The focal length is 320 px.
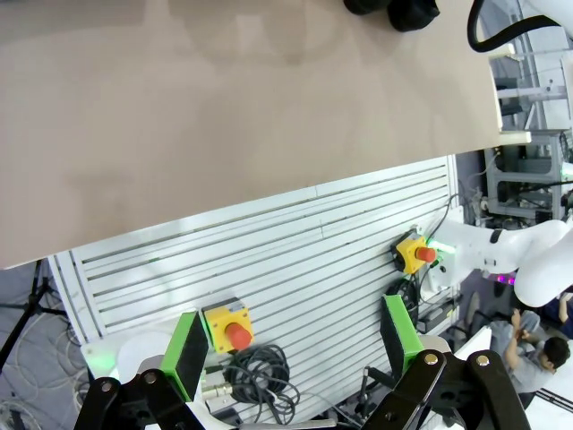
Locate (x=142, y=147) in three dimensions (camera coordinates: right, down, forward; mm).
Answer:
(-184, -92, 374)

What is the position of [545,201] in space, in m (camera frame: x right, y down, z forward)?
(2.071, -0.160, 2.039)

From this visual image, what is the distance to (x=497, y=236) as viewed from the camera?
2.330 feet

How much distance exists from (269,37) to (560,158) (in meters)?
2.274

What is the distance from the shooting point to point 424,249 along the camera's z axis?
749 millimetres

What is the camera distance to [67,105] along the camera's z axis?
0.316 m

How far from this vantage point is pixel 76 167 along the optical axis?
0.334 meters

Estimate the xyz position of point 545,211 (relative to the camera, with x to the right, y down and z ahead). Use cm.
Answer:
(200.9, -7.1, 198.1)

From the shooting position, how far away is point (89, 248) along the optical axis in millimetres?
474

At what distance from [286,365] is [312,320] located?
4.75 inches

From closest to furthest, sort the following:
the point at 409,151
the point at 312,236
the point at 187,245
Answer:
1. the point at 187,245
2. the point at 409,151
3. the point at 312,236

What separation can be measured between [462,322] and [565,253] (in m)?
2.283

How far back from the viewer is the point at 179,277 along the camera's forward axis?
1.826ft

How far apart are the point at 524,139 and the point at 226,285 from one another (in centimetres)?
126.3

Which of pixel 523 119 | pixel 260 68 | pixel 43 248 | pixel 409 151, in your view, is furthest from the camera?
pixel 523 119

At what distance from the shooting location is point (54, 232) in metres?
0.329

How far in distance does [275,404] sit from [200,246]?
396 mm

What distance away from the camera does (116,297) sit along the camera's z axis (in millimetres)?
503

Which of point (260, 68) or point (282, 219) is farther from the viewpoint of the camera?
point (282, 219)

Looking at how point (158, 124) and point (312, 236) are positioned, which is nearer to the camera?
point (158, 124)

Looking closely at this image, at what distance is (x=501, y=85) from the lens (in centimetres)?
208.4

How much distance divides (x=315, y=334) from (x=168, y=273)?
370 millimetres

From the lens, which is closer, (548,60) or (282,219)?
(282,219)
